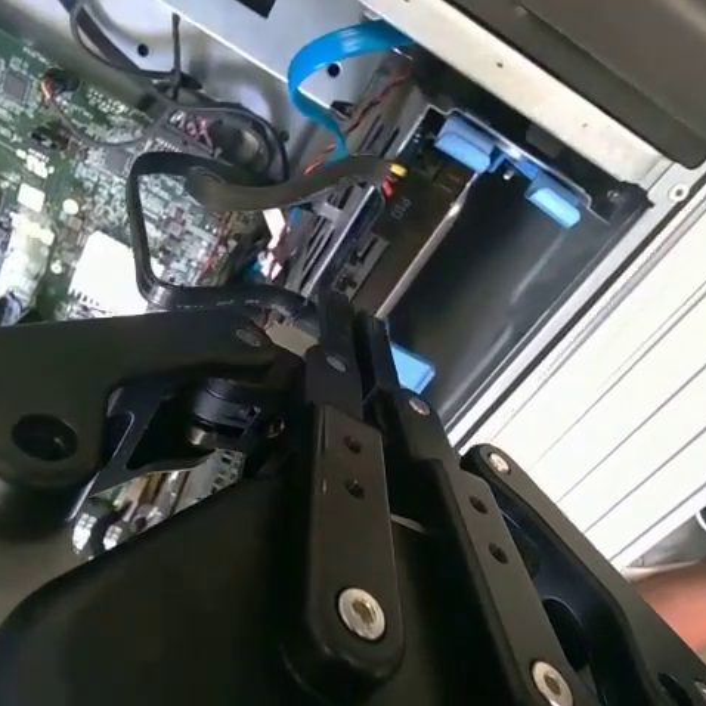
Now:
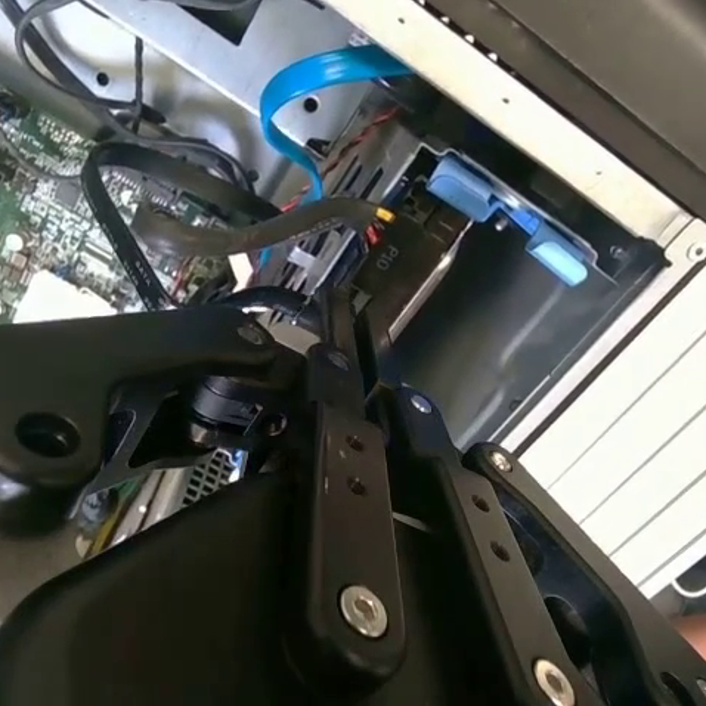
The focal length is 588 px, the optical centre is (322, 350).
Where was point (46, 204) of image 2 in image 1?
[97, 170]
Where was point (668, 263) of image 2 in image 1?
[651, 204]
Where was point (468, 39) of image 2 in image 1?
[465, 13]
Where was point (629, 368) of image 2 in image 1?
[649, 309]
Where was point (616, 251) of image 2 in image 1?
[613, 195]
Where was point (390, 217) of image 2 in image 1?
[403, 172]
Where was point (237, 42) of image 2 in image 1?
[265, 14]
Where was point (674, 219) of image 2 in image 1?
[655, 164]
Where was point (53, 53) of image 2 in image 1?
[99, 30]
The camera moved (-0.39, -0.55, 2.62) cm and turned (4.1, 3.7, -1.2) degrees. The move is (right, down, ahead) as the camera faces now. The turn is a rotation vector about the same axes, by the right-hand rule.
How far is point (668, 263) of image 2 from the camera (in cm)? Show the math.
Same point in image 1: (651, 204)
Lens distortion: small
Corrected for the turn = (651, 204) rotated by (-4.1, -3.7, 1.2) degrees = (601, 258)
Disparity in x = 601 − 668 = -67 px
Pixels from centre = 601 − 322 = 279 px
Depth = (focal length × move right − pixels from centre × move ahead) ÷ disparity = (588 × (-0.39) − 279 × 2.62) ÷ (-67) = (-229.32 − 730.98) ÷ (-67) = -960.3 ÷ (-67) = 14.3 cm
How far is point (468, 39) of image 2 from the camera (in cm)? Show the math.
Same point in image 1: (465, 13)
Lens distortion: small
Corrected for the turn = (465, 13) rotated by (-4.1, -3.7, 1.2) degrees = (427, 73)
Disparity in x = 427 − 468 = -41 px
Pixels from centre = 427 − 322 = 105 px
Depth = (focal length × move right − pixels from centre × move ahead) ÷ disparity = (588 × (-0.39) − 105 × 2.62) ÷ (-41) = (-229.32 − 275.1) ÷ (-41) = -504.42 ÷ (-41) = 12.3 cm
